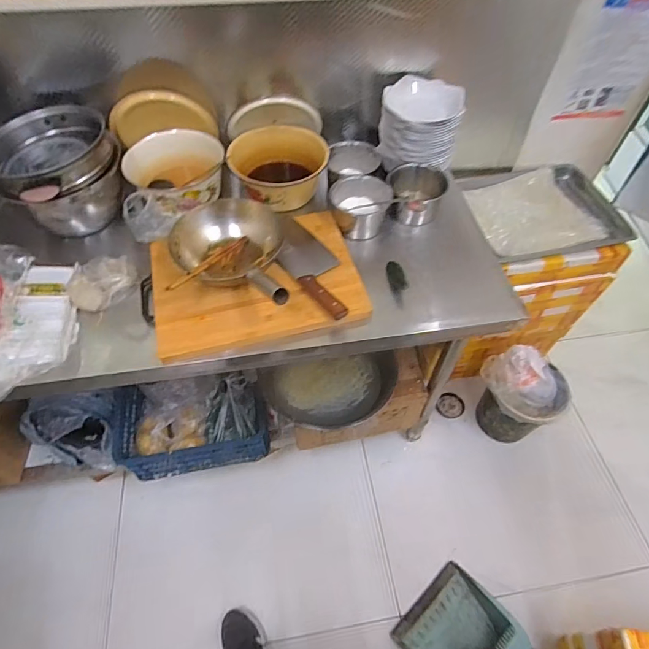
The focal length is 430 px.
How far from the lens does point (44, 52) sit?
3.029ft

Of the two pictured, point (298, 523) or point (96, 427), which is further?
point (298, 523)

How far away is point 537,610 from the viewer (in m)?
1.175

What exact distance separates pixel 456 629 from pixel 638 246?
65.48 inches

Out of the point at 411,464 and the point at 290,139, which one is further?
the point at 411,464

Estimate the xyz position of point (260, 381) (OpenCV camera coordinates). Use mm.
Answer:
(-162, 144, 1087)

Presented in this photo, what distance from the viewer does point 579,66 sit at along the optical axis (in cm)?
101.0

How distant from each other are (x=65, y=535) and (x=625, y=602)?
1610mm

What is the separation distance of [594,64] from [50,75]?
1.238 metres

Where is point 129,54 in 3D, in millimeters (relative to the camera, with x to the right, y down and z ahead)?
(-447, -617, 983)

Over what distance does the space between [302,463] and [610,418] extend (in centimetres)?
132.7

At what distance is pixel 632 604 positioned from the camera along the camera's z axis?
1.167 metres

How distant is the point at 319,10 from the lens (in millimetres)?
1053

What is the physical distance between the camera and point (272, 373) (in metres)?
1.116

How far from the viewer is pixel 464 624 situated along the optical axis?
1141mm

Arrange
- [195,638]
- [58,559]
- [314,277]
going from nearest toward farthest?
[314,277] → [195,638] → [58,559]

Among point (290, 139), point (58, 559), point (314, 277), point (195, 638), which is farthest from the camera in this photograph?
point (58, 559)

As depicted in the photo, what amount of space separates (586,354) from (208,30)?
182.7 centimetres

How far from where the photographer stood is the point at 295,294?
80.6cm

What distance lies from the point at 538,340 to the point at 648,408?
682mm

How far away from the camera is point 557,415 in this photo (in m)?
1.278

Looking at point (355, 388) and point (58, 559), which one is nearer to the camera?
point (355, 388)

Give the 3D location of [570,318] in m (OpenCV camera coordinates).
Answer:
(0.731, -0.019, 1.278)
